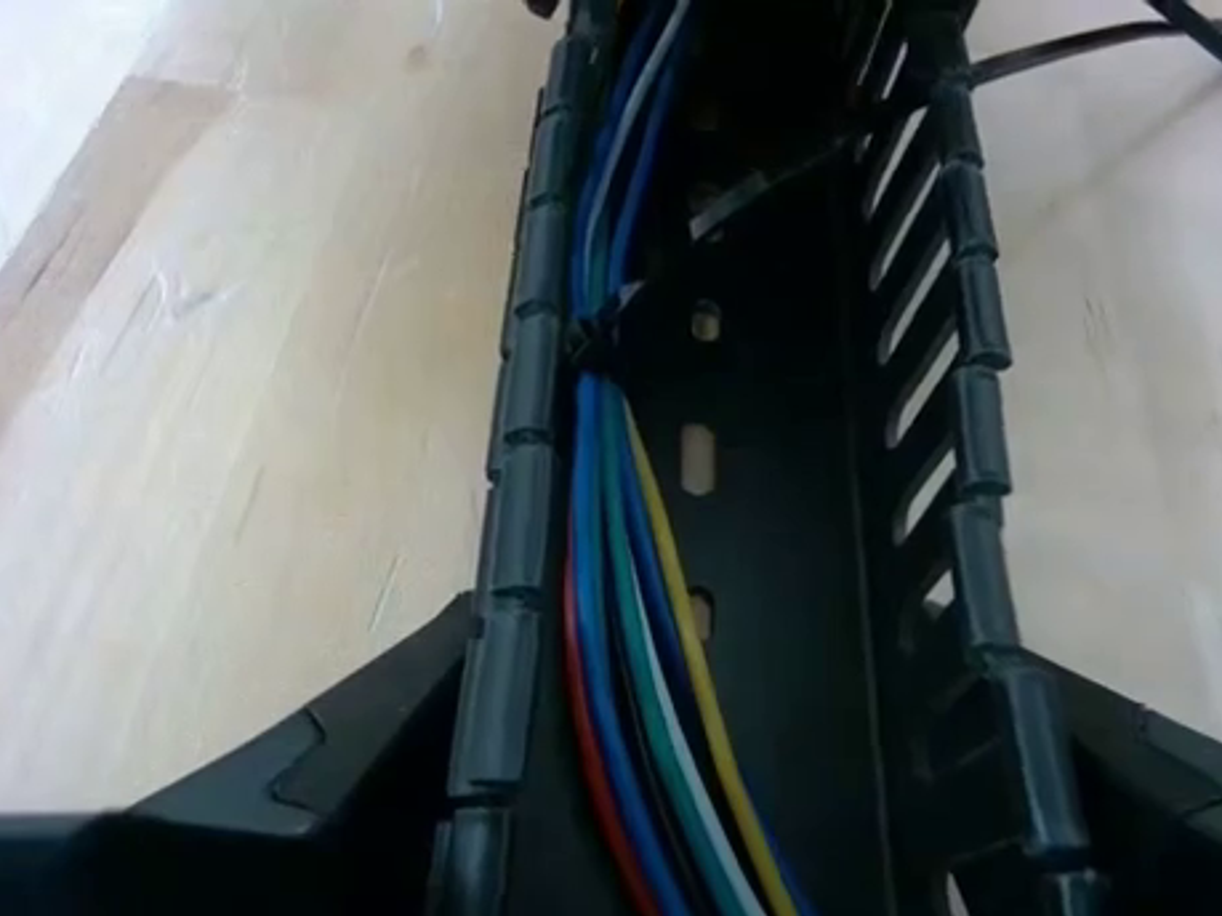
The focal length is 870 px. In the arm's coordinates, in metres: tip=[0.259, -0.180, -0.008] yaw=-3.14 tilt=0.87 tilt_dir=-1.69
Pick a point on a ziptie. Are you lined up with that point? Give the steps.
Ziptie: pixel (589, 347)
Spot straight below the gripper: (696, 638)
Gap right in the image ~ -0.016 m
Gap up in the image ~ 0.032 m
Image right, in the arm's axes = (cos(yaw), sin(yaw)) = (cos(-3.14), sin(-3.14)) = (-1.000, -0.002)
Image up, in the arm's axes = (-sin(yaw), cos(yaw)) = (0.002, -1.000)
Move = gap right * image right + gap up * image up = -0.016 * (-1.000, -0.002) + 0.032 * (0.002, -1.000) = (0.016, -0.032) m
Target = tip + move = (0.259, -0.180) + (0.016, -0.032) = (0.275, -0.212) m
Distance to move = sqrt(0.016**2 + (-0.032)**2) = 0.036 m
Lined up (within 0.02 m)? 0.036 >= 0.02, so no
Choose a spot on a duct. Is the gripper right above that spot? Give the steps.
Duct: pixel (970, 533)
Spot straight below the gripper: (696, 638)
Gap right in the image ~ 0.019 m
Gap up in the image ~ 0.000 m
Image right, in the arm's axes = (cos(yaw), sin(yaw)) = (cos(-3.14), sin(-3.14)) = (-1.000, -0.002)
Image up, in the arm's axes = (-sin(yaw), cos(yaw)) = (0.002, -1.000)
Move = gap right * image right + gap up * image up = 0.019 * (-1.000, -0.002) + 0.000 * (0.002, -1.000) = (-0.019, 0.000) m
Target = tip + move = (0.259, -0.180) + (-0.019, 0.000) = (0.240, -0.180) m
Distance to move = sqrt((-0.019)**2 + 0.000**2) = 0.019 m
Lined up (within 0.02 m)? 0.019 < 0.02, so yes
